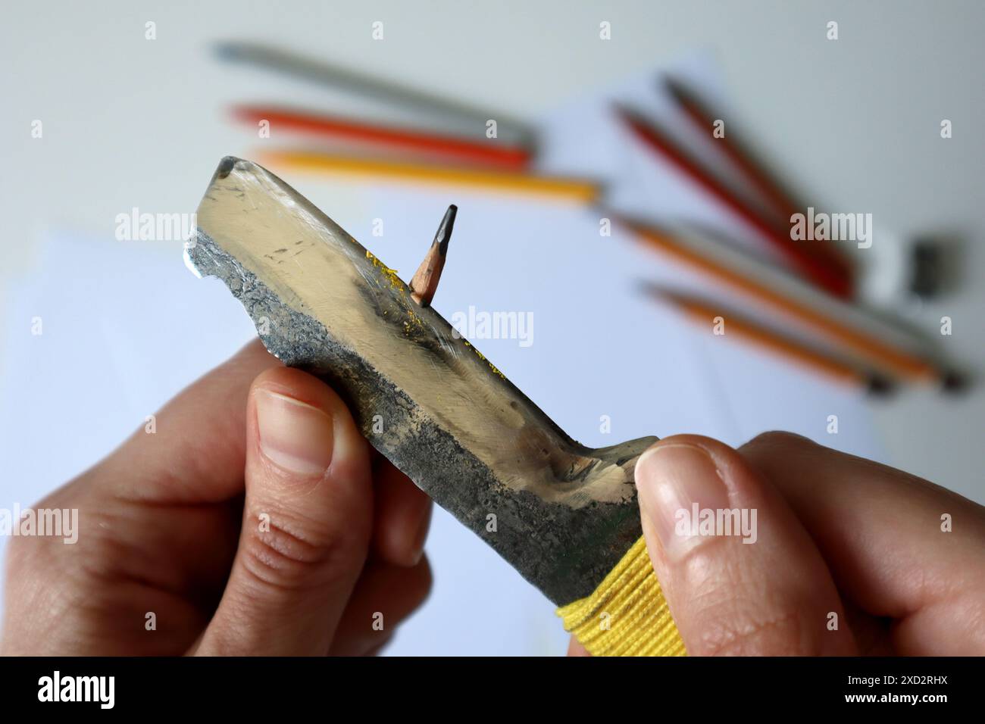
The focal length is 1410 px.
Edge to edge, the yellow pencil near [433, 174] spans 0.007 metres.
